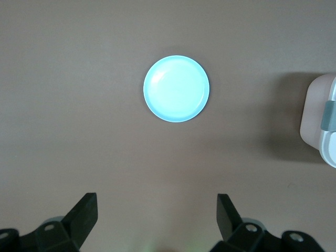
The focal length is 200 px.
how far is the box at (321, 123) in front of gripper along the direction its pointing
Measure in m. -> 0.285 meters.
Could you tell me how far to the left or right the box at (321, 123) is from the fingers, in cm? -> Right 34.2 centimeters.
